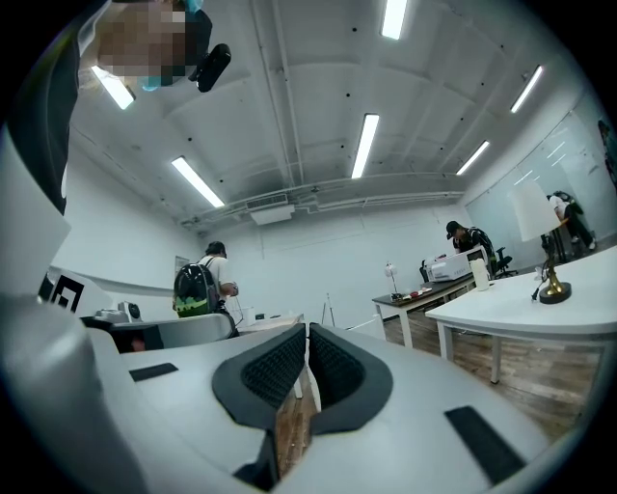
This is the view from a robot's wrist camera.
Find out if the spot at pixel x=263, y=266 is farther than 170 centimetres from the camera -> Yes.
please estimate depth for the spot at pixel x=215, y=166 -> 218 centimetres.
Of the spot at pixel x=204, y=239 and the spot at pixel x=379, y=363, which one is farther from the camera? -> The spot at pixel x=204, y=239.
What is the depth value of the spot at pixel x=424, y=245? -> 329 centimetres.
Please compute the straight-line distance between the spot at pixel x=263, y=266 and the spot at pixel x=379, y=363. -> 344 centimetres.
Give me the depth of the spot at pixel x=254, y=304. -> 309 centimetres.
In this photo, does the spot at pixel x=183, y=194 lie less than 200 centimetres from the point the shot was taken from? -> No.
